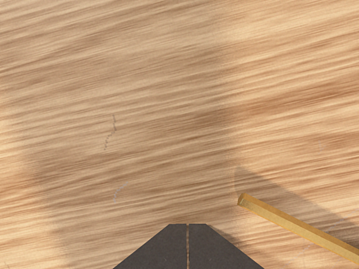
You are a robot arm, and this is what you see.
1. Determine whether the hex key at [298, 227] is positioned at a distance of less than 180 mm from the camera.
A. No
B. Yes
B.
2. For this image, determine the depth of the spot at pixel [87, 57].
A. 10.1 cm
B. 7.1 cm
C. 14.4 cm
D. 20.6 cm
A.
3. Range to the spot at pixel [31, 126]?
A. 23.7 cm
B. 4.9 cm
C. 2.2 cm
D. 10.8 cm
D.
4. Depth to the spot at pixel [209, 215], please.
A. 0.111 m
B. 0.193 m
A.
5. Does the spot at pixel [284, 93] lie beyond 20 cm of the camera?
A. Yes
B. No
B.
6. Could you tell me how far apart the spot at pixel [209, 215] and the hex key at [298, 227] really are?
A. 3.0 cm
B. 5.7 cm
A.
